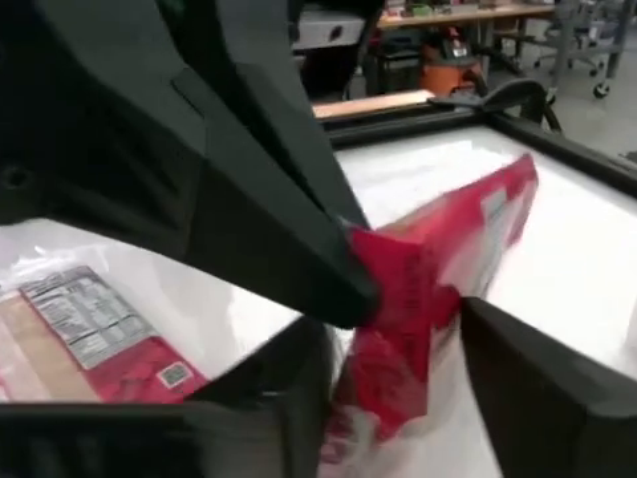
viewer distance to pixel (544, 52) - 320cm
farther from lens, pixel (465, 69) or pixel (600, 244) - Pixel (465, 69)
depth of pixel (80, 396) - 20cm
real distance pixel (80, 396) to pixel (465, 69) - 281cm
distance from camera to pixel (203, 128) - 7cm
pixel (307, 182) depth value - 7cm
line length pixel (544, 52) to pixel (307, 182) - 388cm
